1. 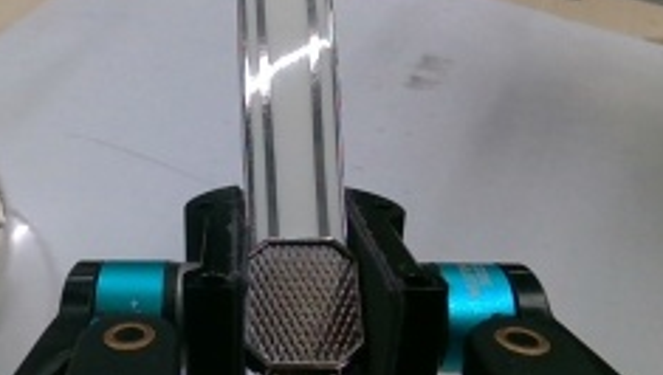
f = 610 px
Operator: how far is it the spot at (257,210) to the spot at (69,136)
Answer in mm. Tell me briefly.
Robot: My estimate is 320mm.
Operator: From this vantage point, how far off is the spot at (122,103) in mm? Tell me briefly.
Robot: About 399mm.
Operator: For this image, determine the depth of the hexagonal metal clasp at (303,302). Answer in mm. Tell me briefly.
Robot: Estimated at 88mm.
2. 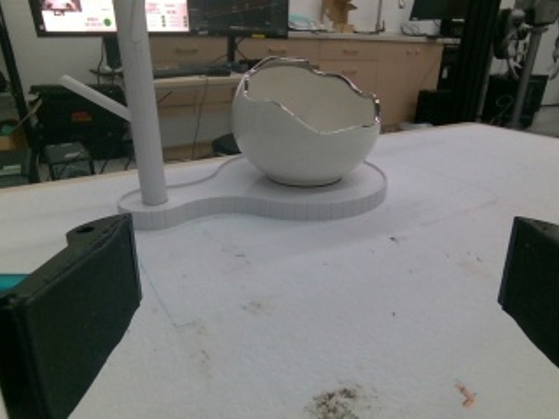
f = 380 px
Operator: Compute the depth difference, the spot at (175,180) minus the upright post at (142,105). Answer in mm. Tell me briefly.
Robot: 88mm.
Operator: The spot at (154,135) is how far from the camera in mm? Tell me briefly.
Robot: Estimated at 282mm.
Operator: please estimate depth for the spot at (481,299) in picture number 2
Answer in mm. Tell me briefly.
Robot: Around 216mm.
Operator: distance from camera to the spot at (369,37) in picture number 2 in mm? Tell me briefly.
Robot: The depth is 2949mm.
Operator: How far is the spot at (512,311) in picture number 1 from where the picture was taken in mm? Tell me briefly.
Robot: 83mm.
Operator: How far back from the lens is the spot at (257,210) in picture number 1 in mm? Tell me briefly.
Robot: The camera is 91mm from the spot at (257,210) in picture number 1.
